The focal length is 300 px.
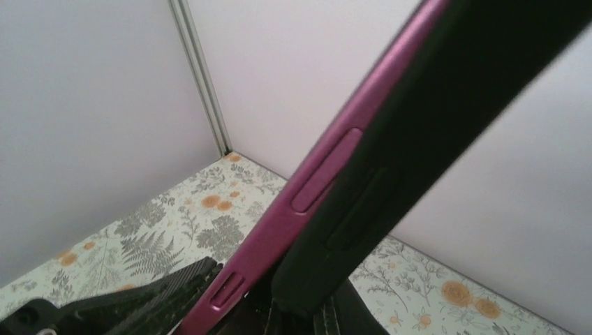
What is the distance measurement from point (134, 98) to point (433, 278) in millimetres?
671

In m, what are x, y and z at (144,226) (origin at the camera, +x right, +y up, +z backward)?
(-0.322, -0.118, -0.626)

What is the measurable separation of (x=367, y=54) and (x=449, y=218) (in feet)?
0.825

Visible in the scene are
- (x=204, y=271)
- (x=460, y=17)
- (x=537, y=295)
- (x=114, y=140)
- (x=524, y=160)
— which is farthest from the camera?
(x=114, y=140)

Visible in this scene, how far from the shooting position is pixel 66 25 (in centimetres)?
52.1

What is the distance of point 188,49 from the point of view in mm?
678

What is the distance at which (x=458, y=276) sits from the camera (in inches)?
17.77

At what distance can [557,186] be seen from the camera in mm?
300

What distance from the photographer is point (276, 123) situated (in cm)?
61.0

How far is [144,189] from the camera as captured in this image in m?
0.731

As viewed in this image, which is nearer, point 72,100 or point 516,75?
point 516,75

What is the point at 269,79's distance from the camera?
1.799ft

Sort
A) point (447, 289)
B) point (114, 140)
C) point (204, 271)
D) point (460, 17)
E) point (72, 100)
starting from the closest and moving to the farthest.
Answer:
1. point (460, 17)
2. point (204, 271)
3. point (447, 289)
4. point (72, 100)
5. point (114, 140)

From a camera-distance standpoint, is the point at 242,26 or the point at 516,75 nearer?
the point at 516,75

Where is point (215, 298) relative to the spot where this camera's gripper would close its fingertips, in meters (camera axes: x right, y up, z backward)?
(-0.022, 0.003, 0.024)

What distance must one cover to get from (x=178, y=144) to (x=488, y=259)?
0.688 meters

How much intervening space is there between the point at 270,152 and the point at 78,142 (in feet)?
1.281

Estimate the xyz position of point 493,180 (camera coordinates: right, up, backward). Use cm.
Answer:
(22.7, -1.2, -34.4)

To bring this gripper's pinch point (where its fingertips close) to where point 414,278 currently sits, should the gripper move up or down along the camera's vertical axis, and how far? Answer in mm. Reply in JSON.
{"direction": "down", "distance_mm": 132}

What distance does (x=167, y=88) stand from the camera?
0.688m

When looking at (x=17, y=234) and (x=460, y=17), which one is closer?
(x=460, y=17)

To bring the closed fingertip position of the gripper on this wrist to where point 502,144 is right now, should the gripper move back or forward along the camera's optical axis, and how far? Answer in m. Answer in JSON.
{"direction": "forward", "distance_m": 0.221}

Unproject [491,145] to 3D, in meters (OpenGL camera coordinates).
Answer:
(0.212, 0.027, -0.325)

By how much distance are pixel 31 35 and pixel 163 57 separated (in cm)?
21.8

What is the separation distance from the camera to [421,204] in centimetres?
44.4

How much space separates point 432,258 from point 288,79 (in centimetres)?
38.0

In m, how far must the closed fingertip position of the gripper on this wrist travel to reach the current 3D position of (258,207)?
0.542
